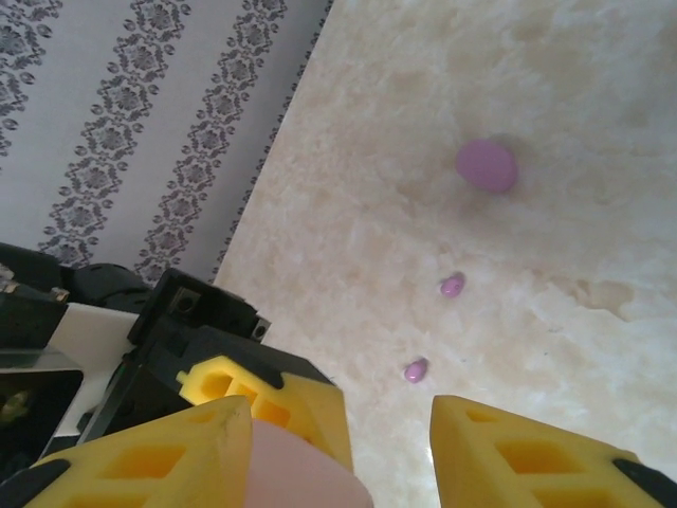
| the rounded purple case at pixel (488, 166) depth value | 38.4 centimetres |
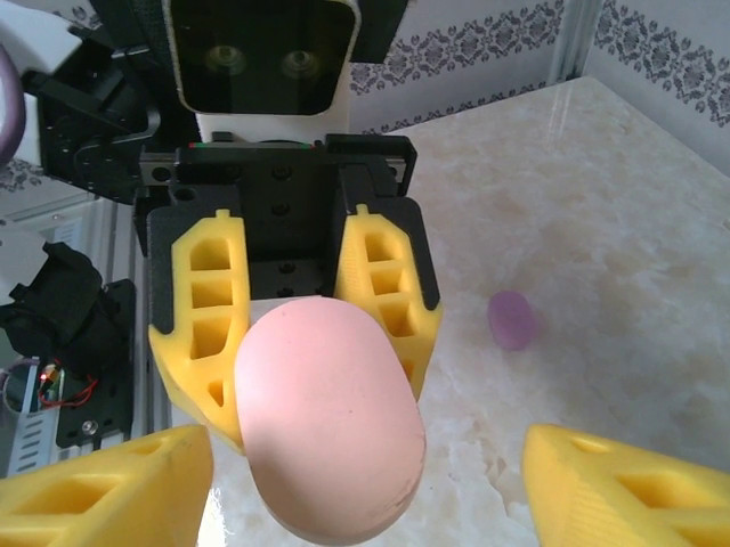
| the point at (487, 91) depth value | 77.6 centimetres |
